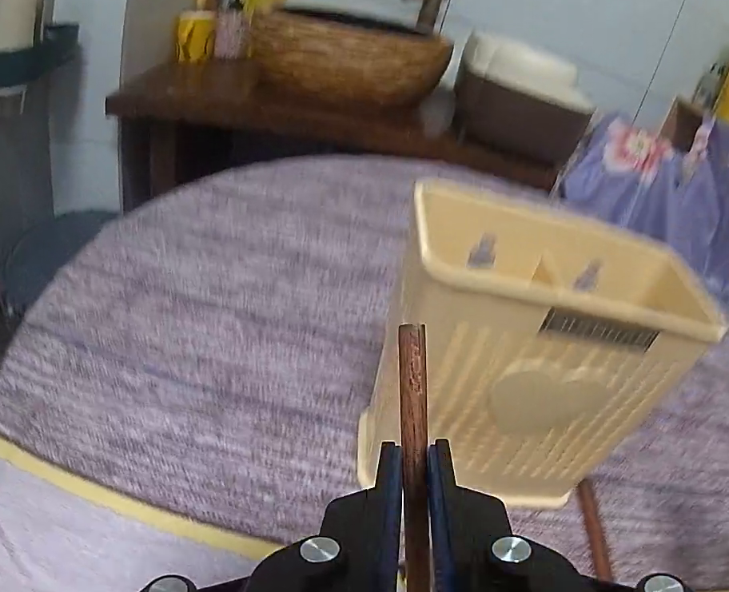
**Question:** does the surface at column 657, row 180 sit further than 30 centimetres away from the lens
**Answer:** Yes

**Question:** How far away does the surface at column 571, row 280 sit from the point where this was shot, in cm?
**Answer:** The depth is 23.7 centimetres.

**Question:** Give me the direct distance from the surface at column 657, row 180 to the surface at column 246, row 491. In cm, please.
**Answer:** Around 83.8 centimetres.

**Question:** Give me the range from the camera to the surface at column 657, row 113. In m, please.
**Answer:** It's roughly 1.136 metres from the lens.

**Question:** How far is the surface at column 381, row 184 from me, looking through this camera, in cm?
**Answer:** 56.4 centimetres from the camera.

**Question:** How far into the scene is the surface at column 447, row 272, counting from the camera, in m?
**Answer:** Roughly 0.159 metres from the viewpoint.

